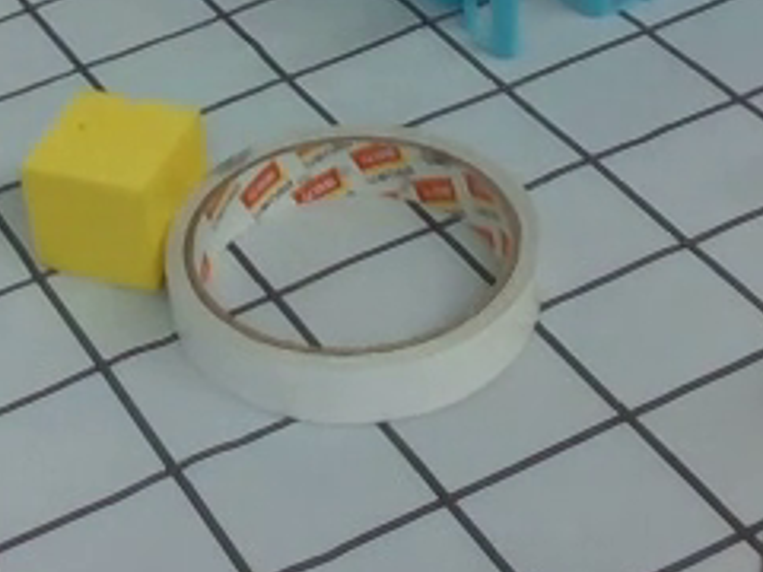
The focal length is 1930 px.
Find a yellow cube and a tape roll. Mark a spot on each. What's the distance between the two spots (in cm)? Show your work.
Yellow cube: pixel (116, 163), depth ≈ 48.1 cm
Tape roll: pixel (411, 376), depth ≈ 44.5 cm
Difference across the image ≈ 8.5 cm
Depth difference = 48.1 − 44.5 = 3.6 cm
Straight-line distance = √(difference across the image² + depth difference²) = √(8.5² + 3.6²) = 9.2 cm
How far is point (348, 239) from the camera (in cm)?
50.4
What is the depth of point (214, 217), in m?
0.498
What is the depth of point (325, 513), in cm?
42.9
